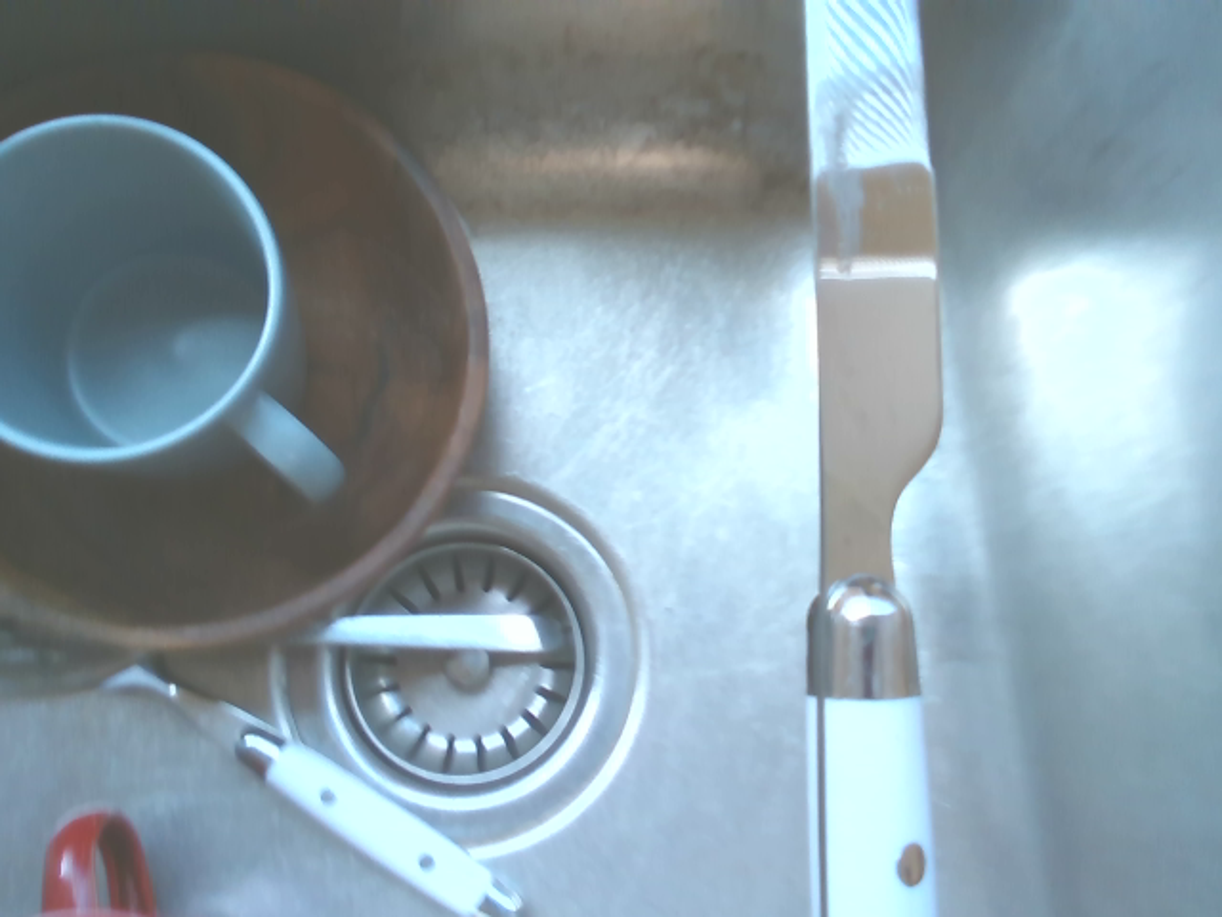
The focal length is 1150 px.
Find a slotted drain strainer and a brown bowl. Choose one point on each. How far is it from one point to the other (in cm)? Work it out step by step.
Slotted drain strainer: pixel (468, 717), depth ≈ 38.4 cm
Brown bowl: pixel (142, 564), depth ≈ 35.6 cm
Gap across the image ≈ 11.0 cm
Depth gap = 38.4 − 35.6 = 2.8 cm
Distance = √(gap across the image² + depth gap²) = √(11.0² + 2.8²) = 11.4 cm
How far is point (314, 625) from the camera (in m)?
0.377
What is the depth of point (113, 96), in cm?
35.7
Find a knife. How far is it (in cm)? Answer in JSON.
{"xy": [409, 849], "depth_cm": 34.6}
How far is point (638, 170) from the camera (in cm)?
40.8
